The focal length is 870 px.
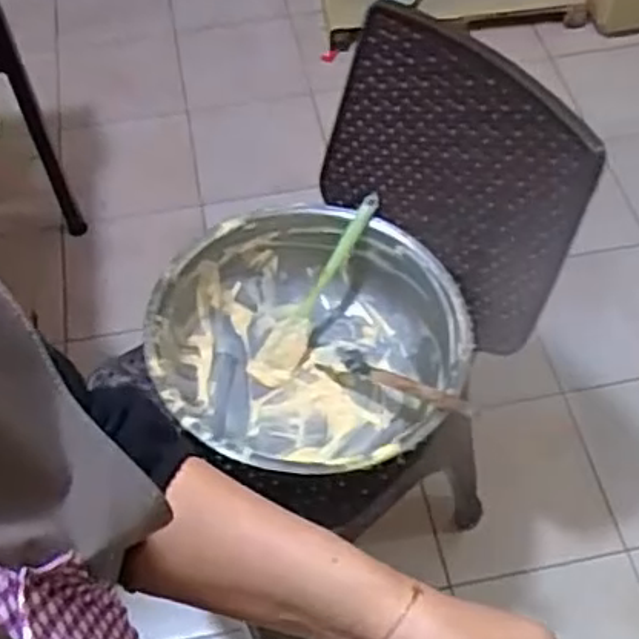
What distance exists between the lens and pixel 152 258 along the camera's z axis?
2108mm

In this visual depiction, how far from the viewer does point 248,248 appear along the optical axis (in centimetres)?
122.1

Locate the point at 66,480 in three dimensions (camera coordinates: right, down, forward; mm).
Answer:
(-81, 52, 281)

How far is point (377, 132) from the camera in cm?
111.6

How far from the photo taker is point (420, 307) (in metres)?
1.178

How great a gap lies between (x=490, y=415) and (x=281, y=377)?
47.8 cm

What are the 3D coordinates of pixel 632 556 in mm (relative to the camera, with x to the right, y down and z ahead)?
(520, 395, 1463)

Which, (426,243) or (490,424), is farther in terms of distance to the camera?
(490,424)

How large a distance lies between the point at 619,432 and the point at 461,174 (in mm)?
808

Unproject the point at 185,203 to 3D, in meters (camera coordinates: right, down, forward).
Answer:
(-0.318, -0.274, 2.044)

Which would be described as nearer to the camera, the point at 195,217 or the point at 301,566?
the point at 301,566

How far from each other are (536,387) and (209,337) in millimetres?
766

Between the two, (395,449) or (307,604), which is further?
(395,449)

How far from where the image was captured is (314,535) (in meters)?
0.425

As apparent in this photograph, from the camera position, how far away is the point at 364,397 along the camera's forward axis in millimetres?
1155

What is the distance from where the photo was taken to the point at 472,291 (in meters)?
1.090

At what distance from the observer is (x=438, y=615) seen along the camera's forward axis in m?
0.409

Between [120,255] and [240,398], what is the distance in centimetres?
104.4

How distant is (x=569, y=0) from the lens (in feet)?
7.701

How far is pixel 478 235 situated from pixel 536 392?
0.714m

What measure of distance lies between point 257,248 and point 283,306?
0.091 m

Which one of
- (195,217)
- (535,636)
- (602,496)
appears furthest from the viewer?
(195,217)

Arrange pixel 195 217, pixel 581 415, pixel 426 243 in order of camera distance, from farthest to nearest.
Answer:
pixel 195 217 > pixel 581 415 > pixel 426 243
